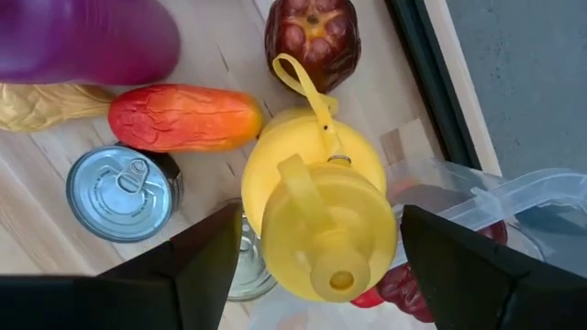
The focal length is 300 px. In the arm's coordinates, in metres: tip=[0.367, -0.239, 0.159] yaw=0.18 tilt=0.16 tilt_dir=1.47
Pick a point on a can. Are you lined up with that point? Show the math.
Can: pixel (125, 182)
Going straight down, the gripper lands at: (322, 216)
Offset right in the image ~ -0.144 m
Offset up in the image ~ -0.024 m (as if seen from straight overhead; perspective puts the point's pixel above the landing spot)
Image right, in the arm's axes = (cos(yaw), sin(yaw)) = (cos(0.18), sin(0.18)) = (0.984, 0.179)
Image up, in the arm's axes = (-sin(yaw), cos(yaw)) = (-0.179, 0.984)
Move = offset right * image right + offset up * image up = -0.144 * (0.984, 0.179) + (-0.024) * (-0.179, 0.984) = (-0.137, -0.049) m
Target = tip + move = (0.367, -0.239) + (-0.137, -0.049) = (0.230, -0.288) m
Distance to move = sqrt((-0.137)**2 + (-0.049)**2) = 0.145 m
Lined up (within 0.02 m)? 0.145 >= 0.02, so no
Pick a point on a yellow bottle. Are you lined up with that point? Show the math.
Yellow bottle: pixel (318, 212)
Going straight down, the gripper lands at: (322, 216)
Offset right in the image ~ -0.004 m
Offset up in the image ~ 0.010 m
Image right, in the arm's axes = (cos(yaw), sin(yaw)) = (cos(0.18), sin(0.18)) = (0.984, 0.179)
Image up, in the arm's axes = (-sin(yaw), cos(yaw)) = (-0.179, 0.984)
Move = offset right * image right + offset up * image up = -0.004 * (0.984, 0.179) + 0.010 * (-0.179, 0.984) = (-0.006, 0.009) m
Target = tip + move = (0.367, -0.239) + (-0.006, 0.009) = (0.361, -0.230) m
Distance to move = sqrt((-0.006)**2 + 0.009**2) = 0.011 m
Lined up (within 0.02 m)? 0.011 < 0.02, so yes
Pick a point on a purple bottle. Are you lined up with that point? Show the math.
Purple bottle: pixel (90, 41)
Going straight down, the gripper lands at: (322, 216)
Offset right in the image ~ -0.105 m
Offset up in the image ~ 0.069 m
Image right, in the arm's axes = (cos(yaw), sin(yaw)) = (cos(0.18), sin(0.18)) = (0.984, 0.179)
Image up, in the arm's axes = (-sin(yaw), cos(yaw)) = (-0.179, 0.984)
Move = offset right * image right + offset up * image up = -0.105 * (0.984, 0.179) + 0.069 * (-0.179, 0.984) = (-0.116, 0.049) m
Target = tip + move = (0.367, -0.239) + (-0.116, 0.049) = (0.251, -0.190) m
Distance to move = sqrt((-0.116)**2 + 0.049**2) = 0.126 m
Lined up (within 0.02 m)? 0.126 >= 0.02, so no
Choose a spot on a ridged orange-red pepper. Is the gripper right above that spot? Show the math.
Ridged orange-red pepper: pixel (171, 117)
Going straight down, the gripper lands at: (322, 216)
Offset right in the image ~ -0.093 m
Offset up in the image ~ 0.030 m
Image right, in the arm's axes = (cos(yaw), sin(yaw)) = (cos(0.18), sin(0.18)) = (0.984, 0.179)
Image up, in the arm's axes = (-sin(yaw), cos(yaw)) = (-0.179, 0.984)
Move = offset right * image right + offset up * image up = -0.093 * (0.984, 0.179) + 0.030 * (-0.179, 0.984) = (-0.097, 0.013) m
Target = tip + move = (0.367, -0.239) + (-0.097, 0.013) = (0.270, -0.226) m
Distance to move = sqrt((-0.097)**2 + 0.013**2) = 0.098 m
Lined up (within 0.02 m)? 0.098 >= 0.02, so no
